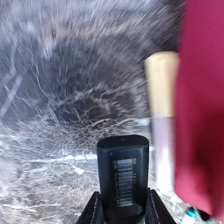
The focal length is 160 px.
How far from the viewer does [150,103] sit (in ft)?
0.406

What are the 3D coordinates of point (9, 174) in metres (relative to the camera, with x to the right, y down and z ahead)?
(-0.108, 0.065, 0.135)

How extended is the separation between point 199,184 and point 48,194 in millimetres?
139

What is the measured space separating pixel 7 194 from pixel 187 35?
0.223 meters

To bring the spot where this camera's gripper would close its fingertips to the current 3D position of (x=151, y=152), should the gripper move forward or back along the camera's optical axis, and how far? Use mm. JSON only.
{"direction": "forward", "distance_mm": 41}

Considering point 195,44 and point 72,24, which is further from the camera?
point 72,24

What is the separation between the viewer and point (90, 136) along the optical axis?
0.128 meters

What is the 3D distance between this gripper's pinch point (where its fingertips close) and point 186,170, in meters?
0.048

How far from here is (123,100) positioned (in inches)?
4.82

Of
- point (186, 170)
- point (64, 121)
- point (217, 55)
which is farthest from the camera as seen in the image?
point (64, 121)

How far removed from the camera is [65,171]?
0.442 feet

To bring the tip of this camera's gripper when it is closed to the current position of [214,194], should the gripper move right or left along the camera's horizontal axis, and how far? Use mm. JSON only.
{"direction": "right", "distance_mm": 52}

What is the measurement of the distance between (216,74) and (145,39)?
66 millimetres

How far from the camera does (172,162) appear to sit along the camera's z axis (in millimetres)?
119

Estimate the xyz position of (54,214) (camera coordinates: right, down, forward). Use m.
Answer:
(-0.067, 0.114, 0.148)

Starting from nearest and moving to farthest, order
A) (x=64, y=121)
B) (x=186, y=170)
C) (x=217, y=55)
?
(x=217, y=55)
(x=186, y=170)
(x=64, y=121)

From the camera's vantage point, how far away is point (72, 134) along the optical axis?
127mm

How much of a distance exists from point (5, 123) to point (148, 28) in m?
0.145

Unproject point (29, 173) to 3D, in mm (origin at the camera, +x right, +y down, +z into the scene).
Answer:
(-81, 59, 135)

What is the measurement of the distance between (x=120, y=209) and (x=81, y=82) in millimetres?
90

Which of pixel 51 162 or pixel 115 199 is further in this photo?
pixel 51 162

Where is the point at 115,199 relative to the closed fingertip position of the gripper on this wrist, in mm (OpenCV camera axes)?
(-6, -11, -21)

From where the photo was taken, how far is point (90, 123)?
126mm

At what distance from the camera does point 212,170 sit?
0.077 m

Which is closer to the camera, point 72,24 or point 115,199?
point 115,199

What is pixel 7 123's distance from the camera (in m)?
0.123
